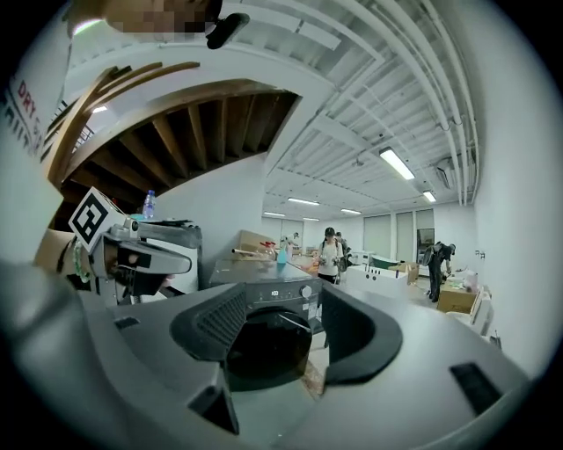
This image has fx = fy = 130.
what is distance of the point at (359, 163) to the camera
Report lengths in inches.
69.9 in

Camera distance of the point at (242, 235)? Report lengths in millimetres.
1948 mm

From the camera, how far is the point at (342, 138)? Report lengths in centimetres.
152.3 cm

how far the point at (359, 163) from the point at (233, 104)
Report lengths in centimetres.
183.0 cm

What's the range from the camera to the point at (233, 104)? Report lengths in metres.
0.975 m

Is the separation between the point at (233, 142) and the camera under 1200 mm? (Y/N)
N

